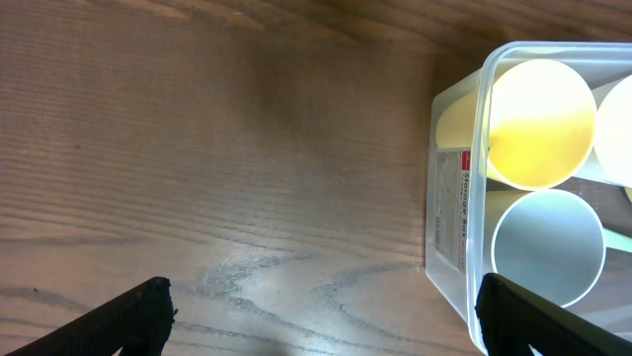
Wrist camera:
The distance between the lens and the spot at pixel 435,188 is 260 mm.
From the look of it, the spot at pixel 212,335 is 274 mm from the camera.
Looking at the spot at pixel 532,341 and the spot at pixel 143,237, what sits nearer the lens is the spot at pixel 532,341.
In camera coordinates, the spot at pixel 89,245 has a depth of 259 mm.
The depth of the spot at pixel 436,149 is 258 mm.
The real-world distance between the spot at pixel 143,237 and the spot at pixel 436,149 is approximately 250 mm.
